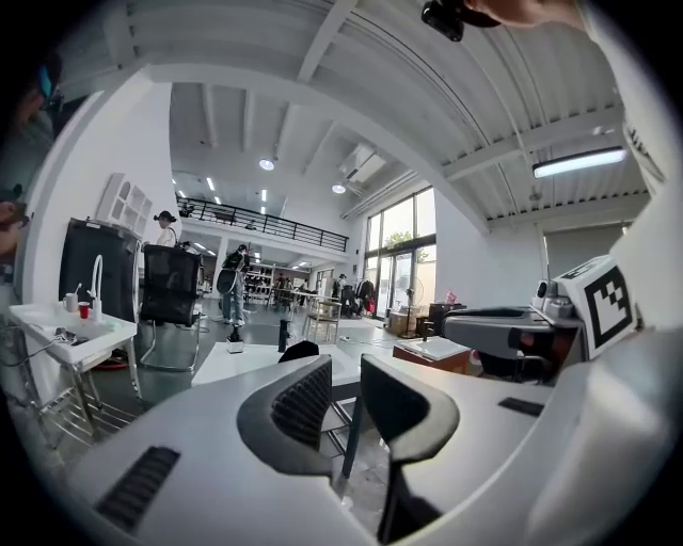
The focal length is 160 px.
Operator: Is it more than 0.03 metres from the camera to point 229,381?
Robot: Yes
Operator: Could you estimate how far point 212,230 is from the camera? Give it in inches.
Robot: The estimated depth of point 212,230 from the camera is 180.6 inches.
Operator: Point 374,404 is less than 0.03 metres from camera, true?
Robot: No
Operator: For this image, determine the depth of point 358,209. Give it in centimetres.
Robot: Along the camera's viewing axis, point 358,209 is 629.1 centimetres out.
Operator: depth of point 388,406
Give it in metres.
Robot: The camera sees point 388,406 at a depth of 0.070 metres.
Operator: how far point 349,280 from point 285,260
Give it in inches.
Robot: Taking depth into account, point 349,280 and point 285,260 are 104.9 inches apart.
